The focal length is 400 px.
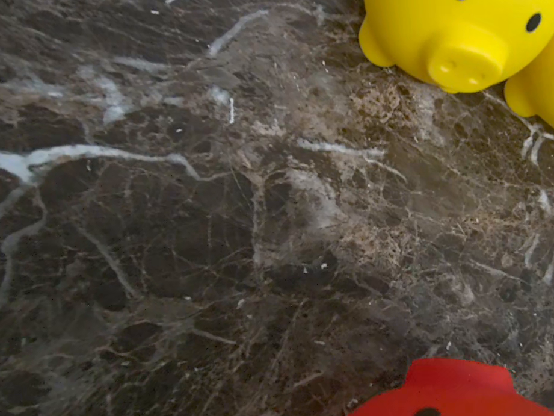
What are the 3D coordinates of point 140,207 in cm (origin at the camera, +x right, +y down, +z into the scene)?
(-5.2, 0.1, 18.2)

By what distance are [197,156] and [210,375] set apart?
87 mm

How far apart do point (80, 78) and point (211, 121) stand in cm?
5.1

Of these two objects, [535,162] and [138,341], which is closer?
[138,341]

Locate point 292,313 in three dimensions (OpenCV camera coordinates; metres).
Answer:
(0.008, 0.044, 0.178)

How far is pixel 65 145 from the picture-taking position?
0.607 feet

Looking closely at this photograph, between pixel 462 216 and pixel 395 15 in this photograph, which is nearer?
pixel 395 15

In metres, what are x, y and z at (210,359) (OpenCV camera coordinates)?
(-0.025, 0.057, 0.167)

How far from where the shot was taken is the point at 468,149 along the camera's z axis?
0.746ft

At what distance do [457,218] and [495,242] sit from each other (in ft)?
0.092

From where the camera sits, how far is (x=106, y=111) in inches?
7.58

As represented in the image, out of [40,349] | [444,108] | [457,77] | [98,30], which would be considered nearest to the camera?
[40,349]

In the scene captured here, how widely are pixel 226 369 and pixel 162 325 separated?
0.096ft

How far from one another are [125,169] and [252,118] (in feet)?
0.192

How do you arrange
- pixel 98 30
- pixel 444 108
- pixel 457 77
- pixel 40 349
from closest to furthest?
pixel 40 349, pixel 457 77, pixel 98 30, pixel 444 108

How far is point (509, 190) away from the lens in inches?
8.81

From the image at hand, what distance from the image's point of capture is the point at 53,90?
0.629 ft

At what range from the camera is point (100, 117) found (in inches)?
7.54

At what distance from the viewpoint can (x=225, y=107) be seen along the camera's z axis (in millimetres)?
204

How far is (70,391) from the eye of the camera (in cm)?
15.7

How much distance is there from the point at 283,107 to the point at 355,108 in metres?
0.040

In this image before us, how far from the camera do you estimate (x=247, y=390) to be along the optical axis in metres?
0.166

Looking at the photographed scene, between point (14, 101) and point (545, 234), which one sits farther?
point (545, 234)
